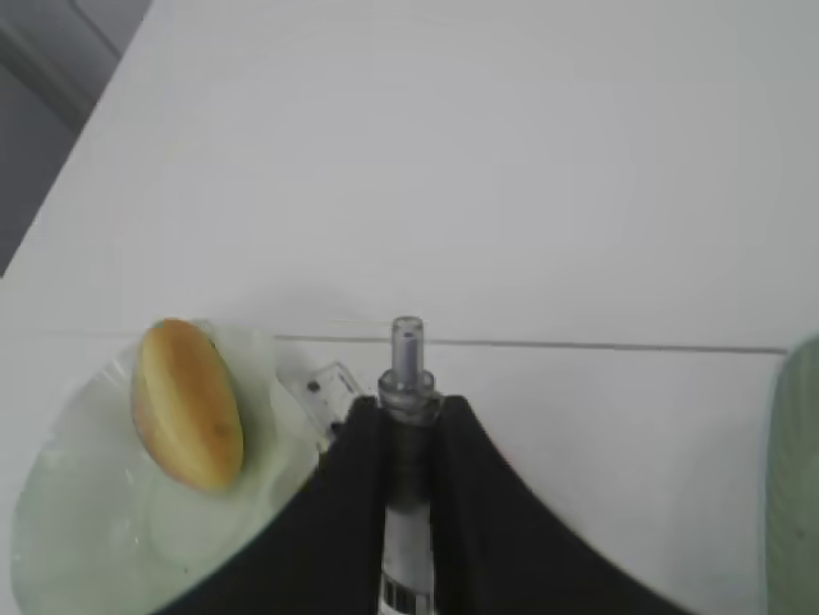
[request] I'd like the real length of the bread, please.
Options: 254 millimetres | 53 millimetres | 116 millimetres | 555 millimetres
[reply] 116 millimetres
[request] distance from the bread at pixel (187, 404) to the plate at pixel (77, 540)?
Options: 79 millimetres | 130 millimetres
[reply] 130 millimetres
